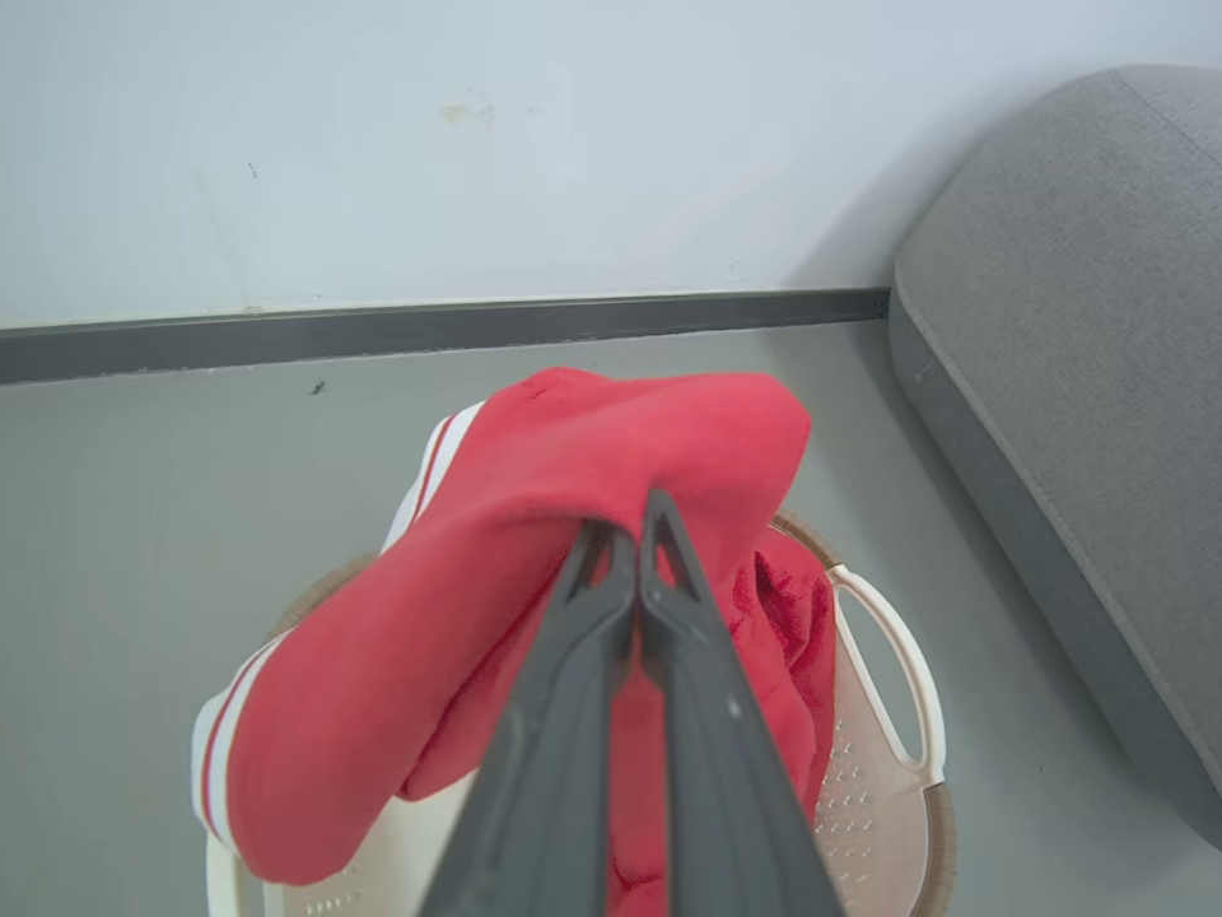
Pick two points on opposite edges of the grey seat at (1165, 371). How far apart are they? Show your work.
Real size: about 51.1 cm
Edges: (1165, 68), (1165, 797)
Size in the image = 797 - 68 = 729 px
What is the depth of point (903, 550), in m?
0.548
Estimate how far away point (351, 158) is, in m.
0.375
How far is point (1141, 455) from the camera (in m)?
0.391
